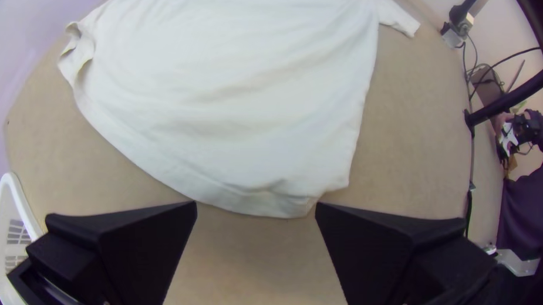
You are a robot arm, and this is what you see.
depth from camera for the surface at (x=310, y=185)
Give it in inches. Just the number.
6.9
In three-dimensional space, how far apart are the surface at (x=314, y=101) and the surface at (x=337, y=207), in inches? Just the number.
5.3
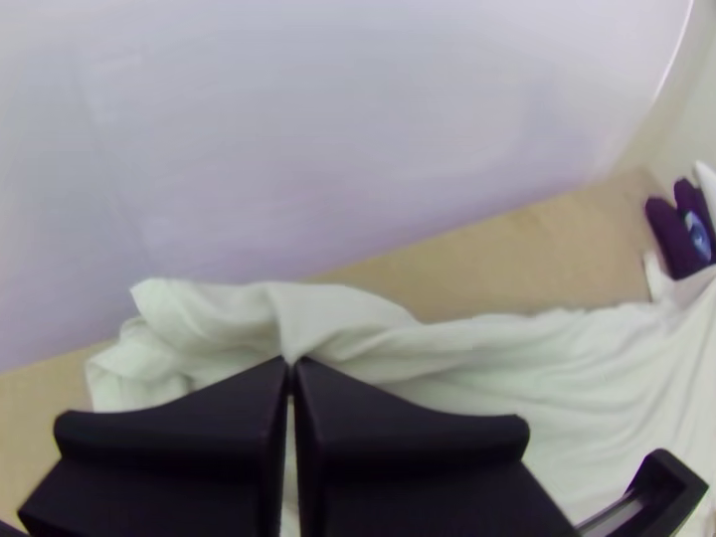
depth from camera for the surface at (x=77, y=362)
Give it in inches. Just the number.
6.0
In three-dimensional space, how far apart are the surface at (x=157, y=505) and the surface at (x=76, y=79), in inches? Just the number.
9.3
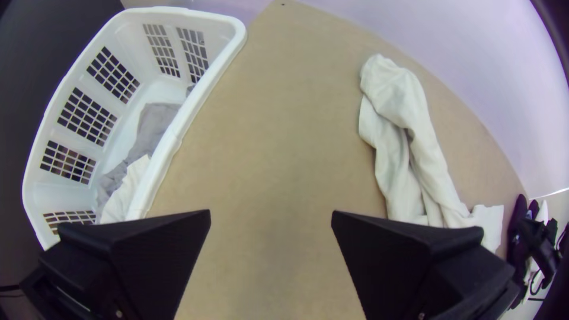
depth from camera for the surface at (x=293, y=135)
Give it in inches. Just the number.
10.1
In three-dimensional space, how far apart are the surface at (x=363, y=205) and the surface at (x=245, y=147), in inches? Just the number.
6.7
